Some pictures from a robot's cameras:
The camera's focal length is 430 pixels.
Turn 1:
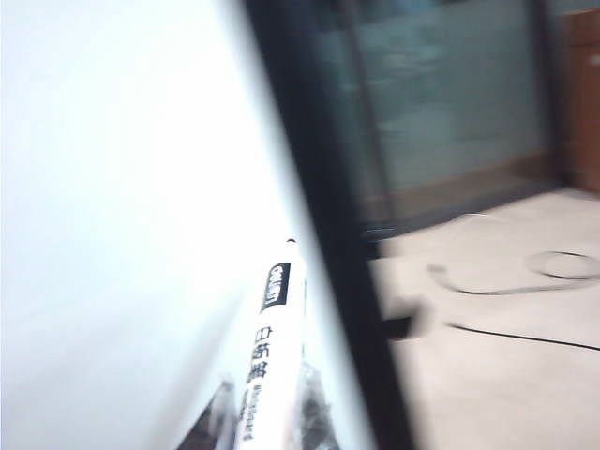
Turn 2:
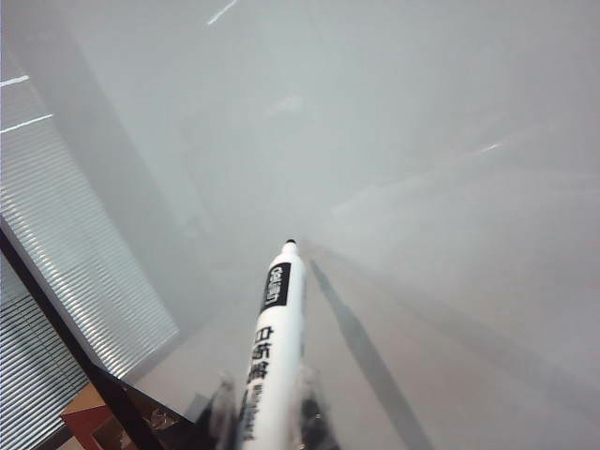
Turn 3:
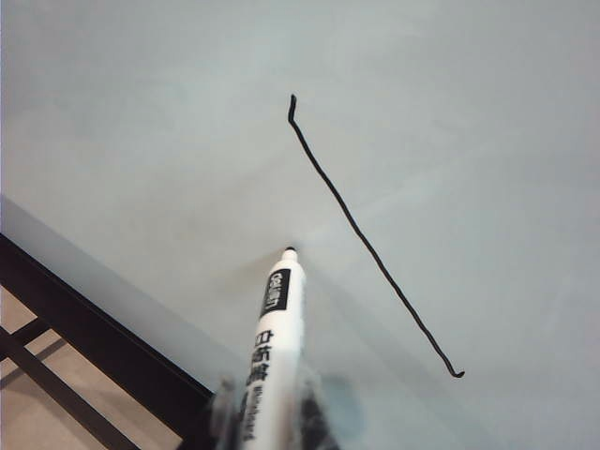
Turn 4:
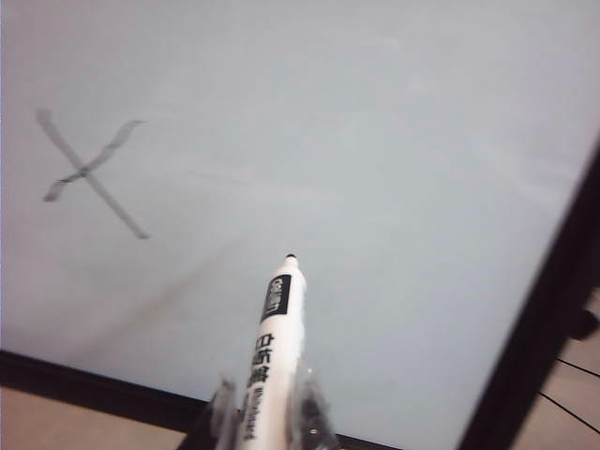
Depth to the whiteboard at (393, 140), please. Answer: 0.297 metres
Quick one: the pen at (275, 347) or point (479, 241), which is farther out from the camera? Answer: Point (479, 241)
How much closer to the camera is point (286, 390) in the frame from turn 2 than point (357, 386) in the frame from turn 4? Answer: 0.269 metres
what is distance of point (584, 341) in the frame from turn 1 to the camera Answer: 1.424 metres
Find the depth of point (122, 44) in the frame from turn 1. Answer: 0.194 metres
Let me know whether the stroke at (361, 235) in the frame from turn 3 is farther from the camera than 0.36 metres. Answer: No
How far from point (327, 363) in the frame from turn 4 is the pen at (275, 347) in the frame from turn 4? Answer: 0.270 metres
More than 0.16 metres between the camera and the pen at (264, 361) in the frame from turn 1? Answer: No
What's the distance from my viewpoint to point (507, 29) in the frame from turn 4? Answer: 0.263 metres
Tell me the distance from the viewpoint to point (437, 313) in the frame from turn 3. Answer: 0.172 metres
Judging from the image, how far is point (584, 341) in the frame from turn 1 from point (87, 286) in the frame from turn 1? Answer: 1.632 metres
